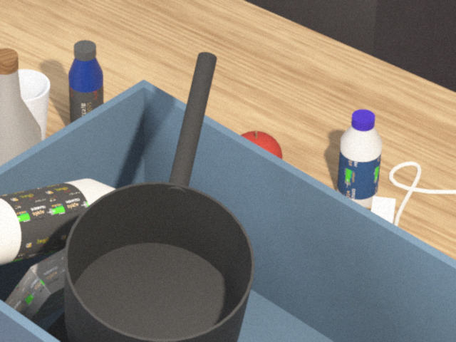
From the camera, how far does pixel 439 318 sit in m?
2.130

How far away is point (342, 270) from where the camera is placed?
221.2 centimetres

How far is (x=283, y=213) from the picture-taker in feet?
7.347

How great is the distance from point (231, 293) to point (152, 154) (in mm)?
326

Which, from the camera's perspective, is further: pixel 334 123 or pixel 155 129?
pixel 334 123

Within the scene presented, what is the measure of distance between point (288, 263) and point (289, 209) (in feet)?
0.277

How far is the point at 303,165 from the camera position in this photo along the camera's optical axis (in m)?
2.556

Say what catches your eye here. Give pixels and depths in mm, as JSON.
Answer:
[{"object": "bottle", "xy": [360, 159], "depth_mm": 2436}]

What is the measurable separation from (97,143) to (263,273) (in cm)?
25.9

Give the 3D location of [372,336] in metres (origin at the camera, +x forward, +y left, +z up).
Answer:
(2.232, -0.170, -0.195)

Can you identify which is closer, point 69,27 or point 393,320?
point 393,320

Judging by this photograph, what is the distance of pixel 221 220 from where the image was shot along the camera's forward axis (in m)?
2.050

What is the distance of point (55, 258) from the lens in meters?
2.099

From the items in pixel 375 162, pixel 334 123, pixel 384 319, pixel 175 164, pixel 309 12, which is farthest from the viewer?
pixel 309 12

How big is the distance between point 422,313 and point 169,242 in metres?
0.299

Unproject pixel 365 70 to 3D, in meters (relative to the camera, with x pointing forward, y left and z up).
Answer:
(2.729, -0.198, 0.145)

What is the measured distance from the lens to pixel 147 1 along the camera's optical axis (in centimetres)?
285.4

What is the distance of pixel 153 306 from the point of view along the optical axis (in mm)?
2082
